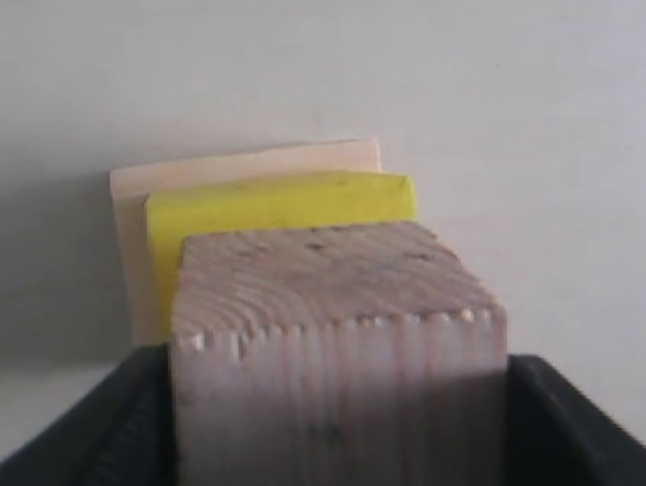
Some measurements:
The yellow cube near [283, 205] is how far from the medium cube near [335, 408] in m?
0.074m
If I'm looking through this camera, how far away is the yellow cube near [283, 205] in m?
0.164m
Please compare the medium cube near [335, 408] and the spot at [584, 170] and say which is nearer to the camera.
the medium cube near [335, 408]
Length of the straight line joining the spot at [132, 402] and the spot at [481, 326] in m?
0.048m
